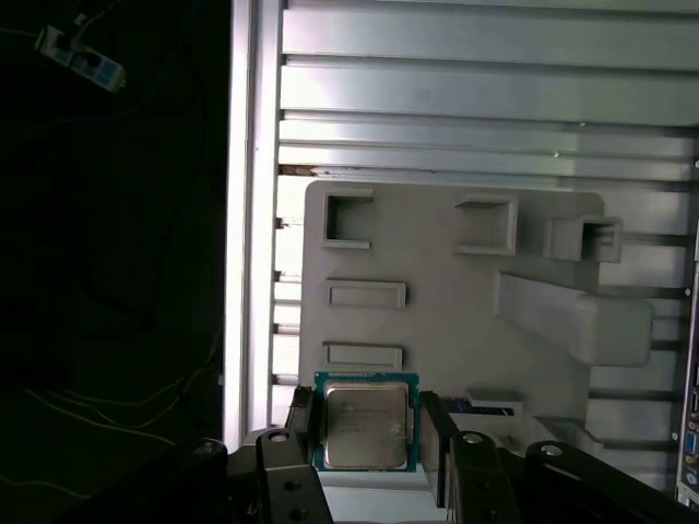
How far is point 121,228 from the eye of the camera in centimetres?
116.6

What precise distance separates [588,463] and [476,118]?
0.27 metres

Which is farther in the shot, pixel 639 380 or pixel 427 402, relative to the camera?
pixel 639 380

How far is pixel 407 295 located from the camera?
0.32m

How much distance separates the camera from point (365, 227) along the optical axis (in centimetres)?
31.6

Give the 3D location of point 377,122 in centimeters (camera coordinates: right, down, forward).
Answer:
(2.2, -10.9, 31.8)

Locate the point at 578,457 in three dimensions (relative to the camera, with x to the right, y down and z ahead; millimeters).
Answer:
(55, 45, 103)

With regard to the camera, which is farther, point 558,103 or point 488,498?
point 558,103

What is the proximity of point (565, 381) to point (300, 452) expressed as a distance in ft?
0.93

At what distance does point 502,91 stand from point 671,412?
0.27 metres

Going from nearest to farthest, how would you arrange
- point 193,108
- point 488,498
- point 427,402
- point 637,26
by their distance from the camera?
1. point 488,498
2. point 427,402
3. point 637,26
4. point 193,108

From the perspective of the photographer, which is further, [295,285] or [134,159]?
[134,159]

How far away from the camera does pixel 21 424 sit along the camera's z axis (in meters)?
1.23

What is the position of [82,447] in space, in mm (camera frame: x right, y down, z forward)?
(-763, 510, 1233)

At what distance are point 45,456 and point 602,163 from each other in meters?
1.54

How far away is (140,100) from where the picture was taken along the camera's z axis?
113.5cm

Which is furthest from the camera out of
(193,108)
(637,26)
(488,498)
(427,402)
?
(193,108)

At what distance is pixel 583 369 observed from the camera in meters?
0.32

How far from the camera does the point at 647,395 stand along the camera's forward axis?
12.86 inches

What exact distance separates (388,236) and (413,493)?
20.1 cm

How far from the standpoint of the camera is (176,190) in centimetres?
115.6

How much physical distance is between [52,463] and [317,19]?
1453 millimetres

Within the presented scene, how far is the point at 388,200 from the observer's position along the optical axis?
12.38 inches
